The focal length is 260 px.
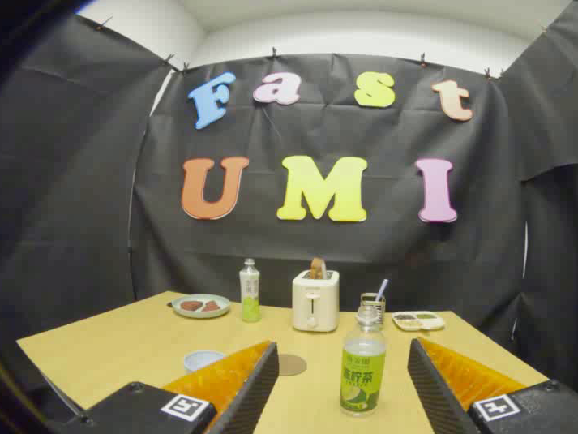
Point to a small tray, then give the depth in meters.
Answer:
(418, 320), 0.647 meters

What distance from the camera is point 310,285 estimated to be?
0.660 meters

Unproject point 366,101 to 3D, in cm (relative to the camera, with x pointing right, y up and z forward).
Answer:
(30.3, 57.9, 99.0)

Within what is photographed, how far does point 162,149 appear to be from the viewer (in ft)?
3.856

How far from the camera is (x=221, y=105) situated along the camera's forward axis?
1166mm

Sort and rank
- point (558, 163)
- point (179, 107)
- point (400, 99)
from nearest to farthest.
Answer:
point (558, 163) < point (400, 99) < point (179, 107)

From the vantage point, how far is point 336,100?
1.023m

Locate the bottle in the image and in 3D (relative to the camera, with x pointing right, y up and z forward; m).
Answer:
(362, 363), at (0.085, -0.216, 0.276)

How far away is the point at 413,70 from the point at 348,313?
4.260 feet

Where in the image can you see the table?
(121,339)

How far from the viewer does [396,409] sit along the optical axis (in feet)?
0.882

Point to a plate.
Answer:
(201, 306)

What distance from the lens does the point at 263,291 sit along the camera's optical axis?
95.0 cm

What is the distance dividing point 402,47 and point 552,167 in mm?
1054

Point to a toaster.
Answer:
(315, 300)

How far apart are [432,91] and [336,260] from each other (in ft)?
3.220

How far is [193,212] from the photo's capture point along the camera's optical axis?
1.077 metres

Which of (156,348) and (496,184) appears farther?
(496,184)

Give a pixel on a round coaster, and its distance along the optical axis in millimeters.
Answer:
[291,364], 455 millimeters

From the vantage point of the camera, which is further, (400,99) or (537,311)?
(400,99)

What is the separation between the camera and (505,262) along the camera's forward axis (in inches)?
28.90

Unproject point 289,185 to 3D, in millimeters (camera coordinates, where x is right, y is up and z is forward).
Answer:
(0, 138, 997)

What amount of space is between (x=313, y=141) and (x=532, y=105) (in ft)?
3.273
